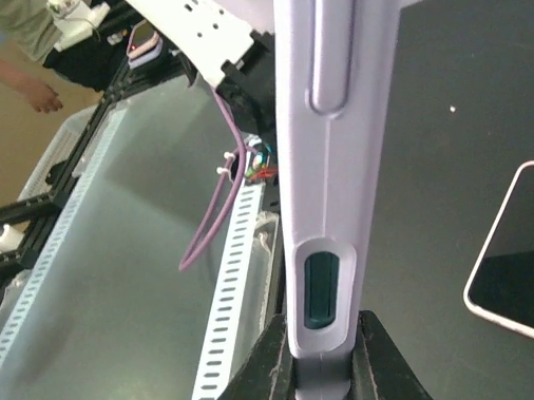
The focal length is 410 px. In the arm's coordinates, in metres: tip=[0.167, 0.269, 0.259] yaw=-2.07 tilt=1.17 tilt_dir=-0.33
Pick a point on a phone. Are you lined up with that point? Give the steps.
Phone: pixel (527, 282)
Spot straight below the gripper: below the image
Offset right in the image ≈ 0.071 m
Offset up in the image ≈ 0.112 m
Image right, in the arm's axes = (cos(yaw), sin(yaw)) = (cos(-2.07), sin(-2.07)) = (-0.479, -0.878)
Image up, in the arm's axes = (-sin(yaw), cos(yaw)) = (0.878, -0.479)
Move = offset right × image right + offset up × image up = 0.071 × (-0.479, -0.878) + 0.112 × (0.878, -0.479) = (0.064, -0.116) m
New position = tip + move = (0.167, 0.269) + (0.064, -0.116) = (0.231, 0.153) m
Distance to move = √(0.064² + (-0.116)²) = 0.132 m
Lined up (within 0.02 m)? 0.132 ≥ 0.02, so no
